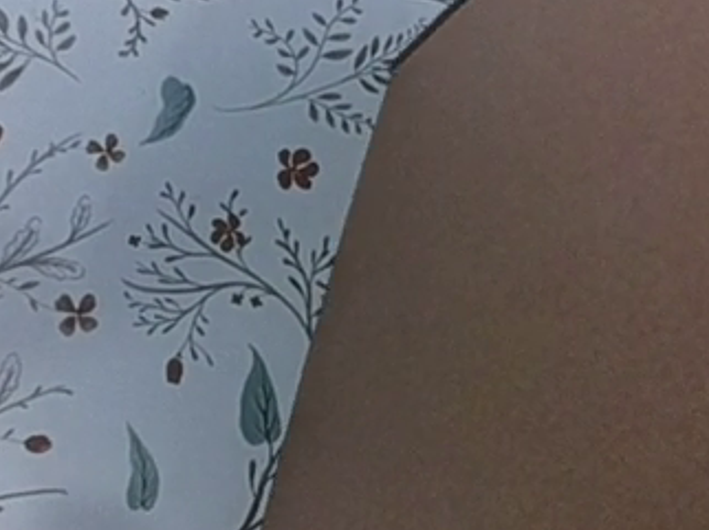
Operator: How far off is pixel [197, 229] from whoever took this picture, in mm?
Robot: 248 mm
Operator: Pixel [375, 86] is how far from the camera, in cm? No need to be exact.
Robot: 29 cm
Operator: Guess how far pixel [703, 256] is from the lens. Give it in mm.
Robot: 103 mm
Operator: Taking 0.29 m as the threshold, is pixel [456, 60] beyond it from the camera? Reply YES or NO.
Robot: NO
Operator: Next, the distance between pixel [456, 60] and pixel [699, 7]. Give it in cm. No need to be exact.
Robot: 11 cm
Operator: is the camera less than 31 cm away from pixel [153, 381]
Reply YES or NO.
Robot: YES
